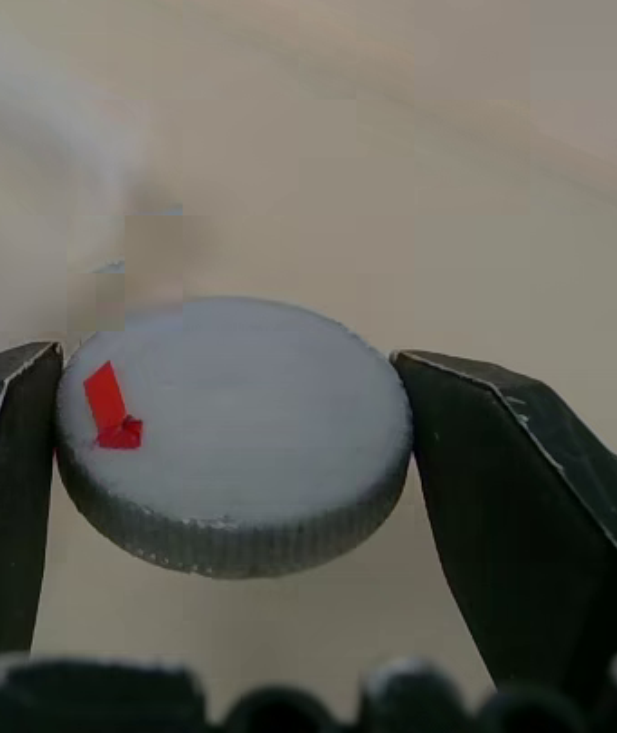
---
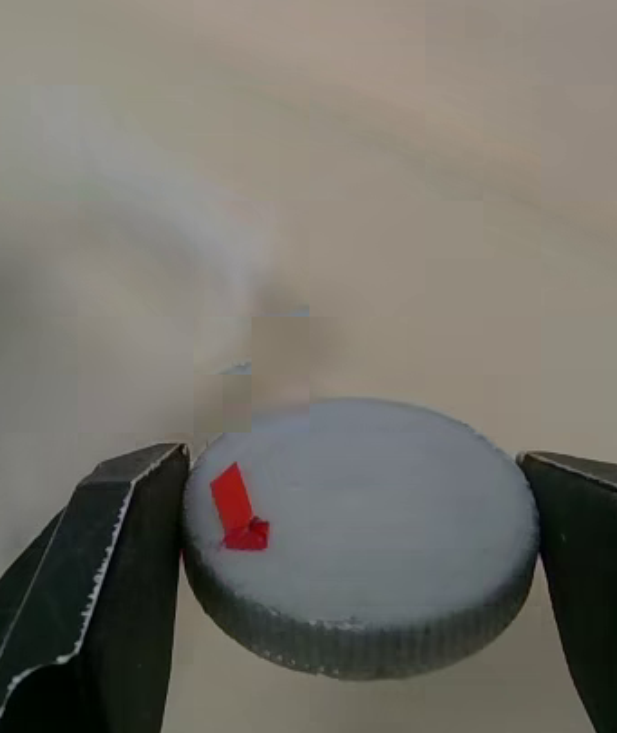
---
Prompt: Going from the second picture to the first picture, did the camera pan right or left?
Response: Right

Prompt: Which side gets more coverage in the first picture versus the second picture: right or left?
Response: Right

